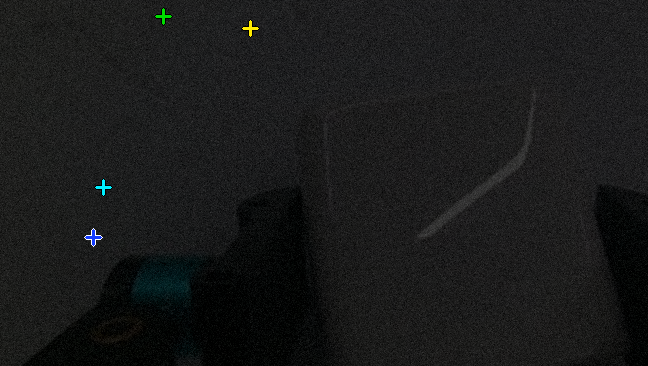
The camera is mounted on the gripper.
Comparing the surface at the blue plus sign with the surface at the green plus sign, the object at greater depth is the surface at the green plus sign.
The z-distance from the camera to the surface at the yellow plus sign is 0.134 metres.
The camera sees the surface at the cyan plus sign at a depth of 0.121 metres.
